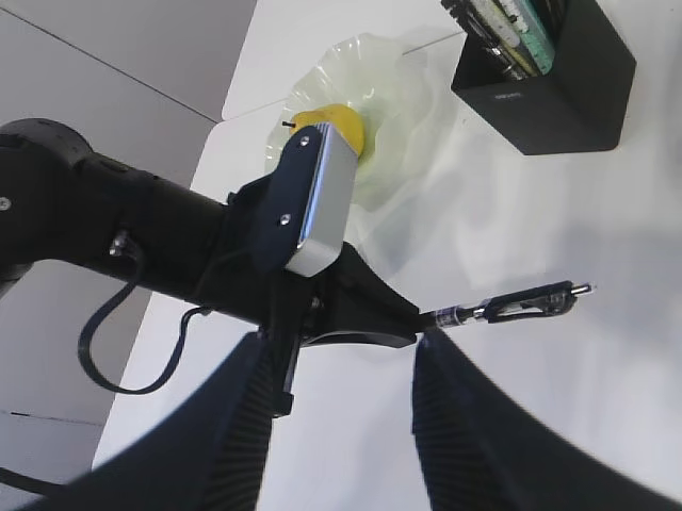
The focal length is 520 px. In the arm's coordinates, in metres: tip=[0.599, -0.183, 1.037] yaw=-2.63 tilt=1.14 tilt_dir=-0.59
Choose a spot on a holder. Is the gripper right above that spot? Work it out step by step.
Holder: pixel (544, 92)
Going straight down, the gripper lands at: (667, 445)
Error right in the image ≈ 0.009 m, after correcting for the viewing angle (in raw pixels, the point is left of the landing spot)
Error up in the image ≈ 0.197 m
Image right, in the arm's axes = (cos(yaw), sin(yaw)) = (cos(-2.63), sin(-2.63)) = (-0.872, -0.490)
Image up, in the arm's axes = (-sin(yaw), cos(yaw)) = (0.490, -0.872)
Move = error right · image right + error up · image up = 0.009 · (-0.872, -0.490) + 0.197 · (0.490, -0.872) = (0.089, -0.176) m
New position = tip + move = (0.599, -0.183) + (0.089, -0.176) = (0.688, -0.359) m
Length of the move = √(0.089² + (-0.176)²) = 0.197 m
Lined up (within 0.02 m)? 0.197 ≥ 0.02, so no
